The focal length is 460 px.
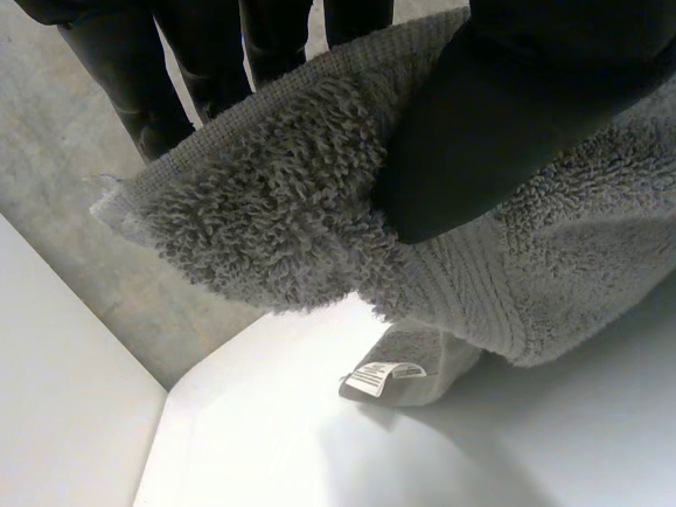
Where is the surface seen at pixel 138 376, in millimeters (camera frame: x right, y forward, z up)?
(-266, 611, -164)

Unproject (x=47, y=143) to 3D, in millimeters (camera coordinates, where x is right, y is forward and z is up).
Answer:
(-365, 574, 139)

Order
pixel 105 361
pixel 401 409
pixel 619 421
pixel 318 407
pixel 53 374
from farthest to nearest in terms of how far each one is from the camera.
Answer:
1. pixel 105 361
2. pixel 53 374
3. pixel 318 407
4. pixel 401 409
5. pixel 619 421

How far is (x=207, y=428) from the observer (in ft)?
1.538

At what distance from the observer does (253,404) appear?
0.447 m

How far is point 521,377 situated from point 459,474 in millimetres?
67

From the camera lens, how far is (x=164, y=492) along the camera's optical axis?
41.5cm

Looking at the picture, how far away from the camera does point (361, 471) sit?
28.1cm

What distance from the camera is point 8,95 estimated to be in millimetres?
555

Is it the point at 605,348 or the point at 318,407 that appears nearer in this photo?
the point at 605,348

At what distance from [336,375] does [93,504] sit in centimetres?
24.0

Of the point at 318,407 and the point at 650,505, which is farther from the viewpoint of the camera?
the point at 318,407

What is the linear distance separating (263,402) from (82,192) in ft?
1.234

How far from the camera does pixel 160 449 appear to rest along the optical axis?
1.640ft

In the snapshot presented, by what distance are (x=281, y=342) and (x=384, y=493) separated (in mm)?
294

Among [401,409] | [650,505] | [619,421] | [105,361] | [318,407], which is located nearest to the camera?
[650,505]

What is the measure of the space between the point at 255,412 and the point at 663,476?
1.084 feet

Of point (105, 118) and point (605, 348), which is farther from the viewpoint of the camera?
point (105, 118)

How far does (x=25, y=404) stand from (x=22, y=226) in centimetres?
27.8

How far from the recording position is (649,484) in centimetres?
17.9

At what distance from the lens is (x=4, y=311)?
1.532 feet

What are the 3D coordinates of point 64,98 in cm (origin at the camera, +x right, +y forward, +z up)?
(-34.0, 56.8, 19.3)

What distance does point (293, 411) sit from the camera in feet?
1.271
